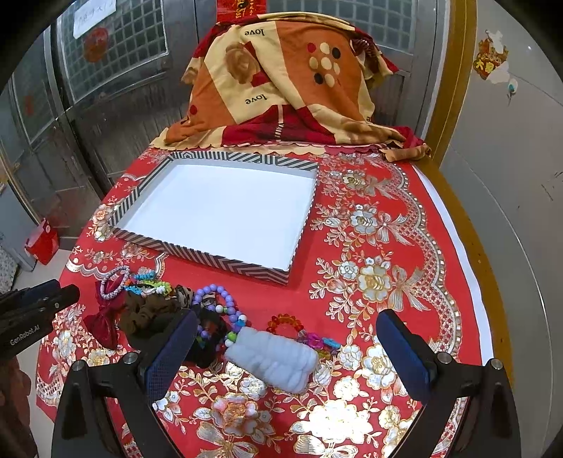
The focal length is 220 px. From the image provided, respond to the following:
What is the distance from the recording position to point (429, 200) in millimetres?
364

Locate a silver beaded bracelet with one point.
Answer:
[113, 282]

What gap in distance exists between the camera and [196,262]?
0.930ft

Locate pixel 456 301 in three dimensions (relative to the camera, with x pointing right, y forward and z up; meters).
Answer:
(0.253, 0.237, -0.075)

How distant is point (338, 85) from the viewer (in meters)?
0.435

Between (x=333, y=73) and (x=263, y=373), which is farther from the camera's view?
(x=333, y=73)

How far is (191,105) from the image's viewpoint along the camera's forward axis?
47.3 cm

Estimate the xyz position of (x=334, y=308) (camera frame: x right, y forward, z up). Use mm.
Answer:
(61, 246, -69)

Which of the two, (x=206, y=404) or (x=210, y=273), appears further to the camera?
(x=210, y=273)

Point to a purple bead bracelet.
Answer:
(220, 299)

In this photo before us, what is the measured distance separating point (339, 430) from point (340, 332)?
11.5cm

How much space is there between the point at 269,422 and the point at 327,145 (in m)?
0.531

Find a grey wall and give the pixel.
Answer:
[510,176]

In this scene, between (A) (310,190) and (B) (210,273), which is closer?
(B) (210,273)

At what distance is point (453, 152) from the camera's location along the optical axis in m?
0.572

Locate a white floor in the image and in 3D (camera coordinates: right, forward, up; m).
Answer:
[220,208], at (-0.104, 0.342, 0.067)

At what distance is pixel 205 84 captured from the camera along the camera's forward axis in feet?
1.456

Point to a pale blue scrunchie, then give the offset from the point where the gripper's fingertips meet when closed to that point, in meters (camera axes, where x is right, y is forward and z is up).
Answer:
(273, 359), offset (-0.011, 0.052, -0.064)

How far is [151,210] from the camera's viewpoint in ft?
1.135

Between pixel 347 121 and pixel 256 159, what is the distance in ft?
0.841

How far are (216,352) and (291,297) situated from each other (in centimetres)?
10.9

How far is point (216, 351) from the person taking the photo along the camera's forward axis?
0.690 feet

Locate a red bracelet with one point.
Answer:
[285, 320]
